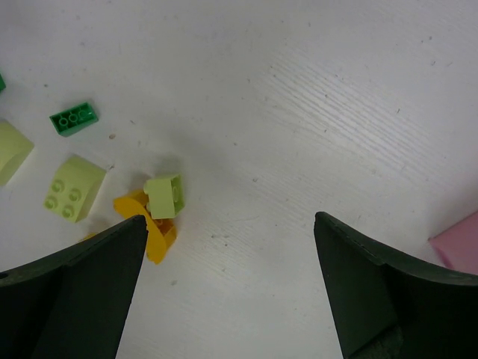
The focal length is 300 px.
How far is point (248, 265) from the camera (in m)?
0.27
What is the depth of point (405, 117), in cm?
23.9
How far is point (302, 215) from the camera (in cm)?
25.7
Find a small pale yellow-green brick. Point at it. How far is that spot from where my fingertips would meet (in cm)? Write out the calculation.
Where the fingertips would meet: at (230, 219), depth ≈ 14.9 cm
Small pale yellow-green brick: at (163, 190), depth ≈ 22.8 cm
Forward = object depth − fingertip depth = 22.8 − 14.9 = 7.9 cm
Right of the fingertips ≈ -5.5 cm
Down from the fingertips ≈ -1.2 cm
Total distance = √(forward² + right² + down²) = √(7.9² + (-5.5)² + (-1.2)²) = 9.7 cm
